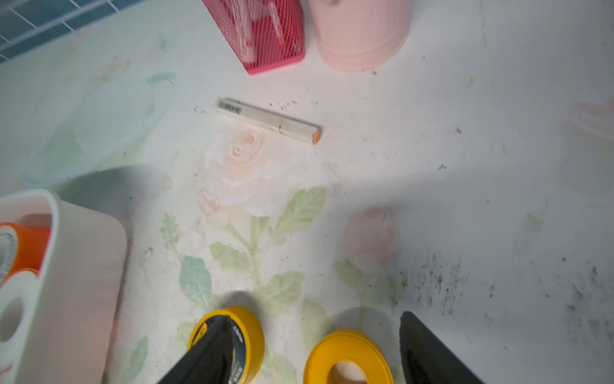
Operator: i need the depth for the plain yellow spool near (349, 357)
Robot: Somewhere near 13.8 cm.
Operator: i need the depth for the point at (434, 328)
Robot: Somewhere near 14.3 cm.
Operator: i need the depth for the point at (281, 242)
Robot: Somewhere near 18.7 cm.
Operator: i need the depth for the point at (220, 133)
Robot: Somewhere near 24.1 cm.
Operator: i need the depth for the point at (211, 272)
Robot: Somewhere near 19.7 cm.
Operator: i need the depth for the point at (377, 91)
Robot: Somewhere near 20.1 cm.
